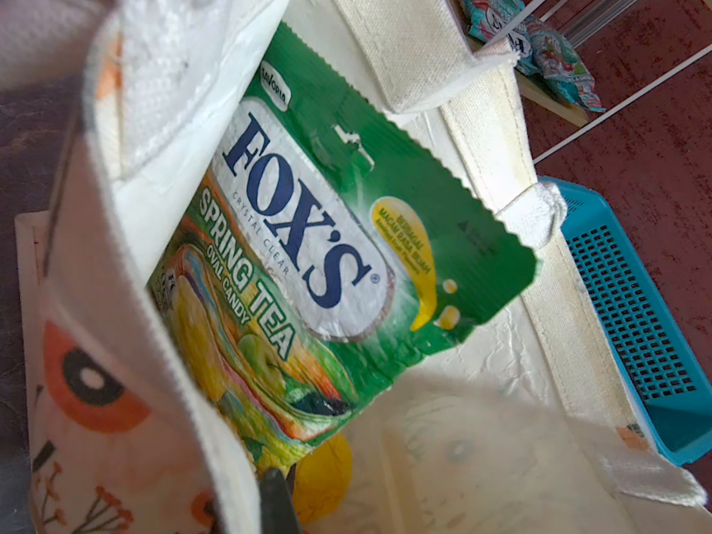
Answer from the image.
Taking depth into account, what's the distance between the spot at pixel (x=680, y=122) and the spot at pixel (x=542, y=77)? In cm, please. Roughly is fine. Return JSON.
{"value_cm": 30}
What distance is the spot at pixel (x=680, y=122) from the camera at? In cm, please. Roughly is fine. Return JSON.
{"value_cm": 79}
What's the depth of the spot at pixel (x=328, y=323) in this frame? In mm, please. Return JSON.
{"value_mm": 132}
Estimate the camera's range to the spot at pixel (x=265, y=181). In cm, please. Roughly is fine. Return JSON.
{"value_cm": 13}
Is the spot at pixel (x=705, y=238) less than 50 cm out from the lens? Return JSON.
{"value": false}
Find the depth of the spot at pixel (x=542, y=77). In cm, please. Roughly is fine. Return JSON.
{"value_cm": 63}
